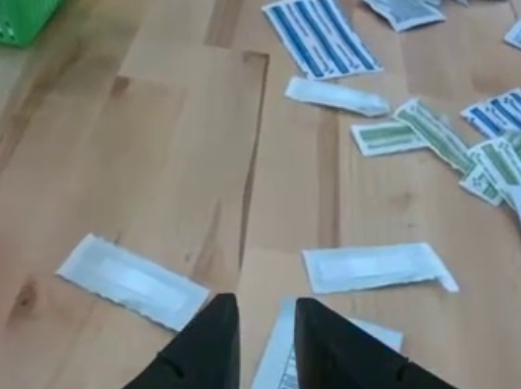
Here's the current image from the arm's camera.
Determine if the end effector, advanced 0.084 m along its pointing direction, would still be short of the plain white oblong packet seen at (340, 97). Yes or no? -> yes
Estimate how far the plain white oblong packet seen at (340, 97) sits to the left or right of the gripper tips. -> The lateral move that lines the hand up with the plain white oblong packet seen at (340, 97) is 6 cm right.
